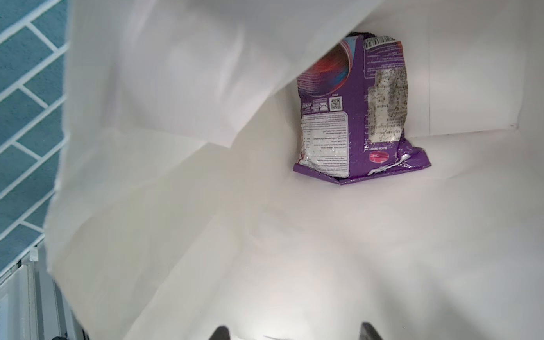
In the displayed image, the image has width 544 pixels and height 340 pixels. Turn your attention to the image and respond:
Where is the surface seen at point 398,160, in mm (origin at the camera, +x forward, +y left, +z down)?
(259, -128, -9)

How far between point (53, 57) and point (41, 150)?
0.426 feet

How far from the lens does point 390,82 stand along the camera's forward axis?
24.5 cm

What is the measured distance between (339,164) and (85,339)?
1.147ft

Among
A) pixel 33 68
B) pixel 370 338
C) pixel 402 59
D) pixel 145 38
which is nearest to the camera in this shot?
pixel 145 38

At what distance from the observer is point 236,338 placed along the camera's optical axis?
0.238 meters

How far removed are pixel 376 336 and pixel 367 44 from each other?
0.767ft

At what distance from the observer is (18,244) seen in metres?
0.451

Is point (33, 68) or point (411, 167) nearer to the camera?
point (411, 167)

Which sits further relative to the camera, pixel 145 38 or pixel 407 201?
pixel 407 201

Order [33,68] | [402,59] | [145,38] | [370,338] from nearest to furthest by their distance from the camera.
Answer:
[145,38]
[370,338]
[402,59]
[33,68]

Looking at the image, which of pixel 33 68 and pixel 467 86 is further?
pixel 33 68

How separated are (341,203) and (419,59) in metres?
0.153

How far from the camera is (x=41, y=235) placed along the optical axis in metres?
0.466

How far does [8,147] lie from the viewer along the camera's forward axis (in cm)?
39.9

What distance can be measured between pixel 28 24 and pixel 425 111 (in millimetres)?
489

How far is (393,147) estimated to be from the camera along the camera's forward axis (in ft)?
0.832

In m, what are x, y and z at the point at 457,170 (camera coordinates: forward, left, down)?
(0.245, -0.180, 0.001)

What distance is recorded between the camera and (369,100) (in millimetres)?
251

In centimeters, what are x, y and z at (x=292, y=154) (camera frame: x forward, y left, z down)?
(31.9, -2.6, -1.6)

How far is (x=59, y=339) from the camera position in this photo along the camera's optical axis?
312 mm

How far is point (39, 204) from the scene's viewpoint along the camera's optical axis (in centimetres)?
44.7

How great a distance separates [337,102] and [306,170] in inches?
2.99
